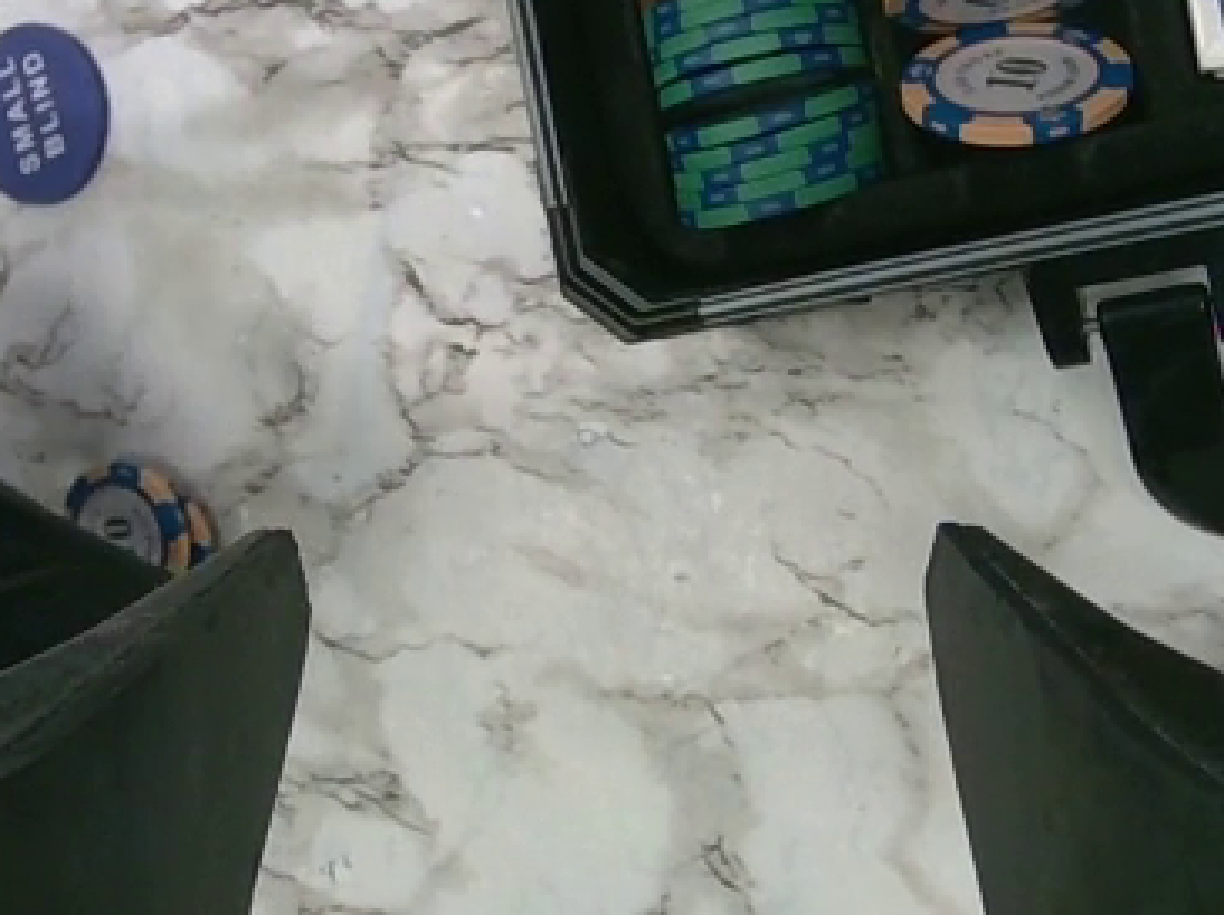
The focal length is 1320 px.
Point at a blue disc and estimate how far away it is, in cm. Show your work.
Location: (38, 95)
Endpoints: (38, 25), (38, 202)
Span in pixels = 202 - 25 = 177 px
True span ≈ 4.7 cm
Distance from the camera = focal length · true span / span in pixels = 1320 · 4.7 / 177 = 35.1 cm
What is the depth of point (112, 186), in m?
0.34
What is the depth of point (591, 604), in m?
0.30
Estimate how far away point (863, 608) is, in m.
0.28
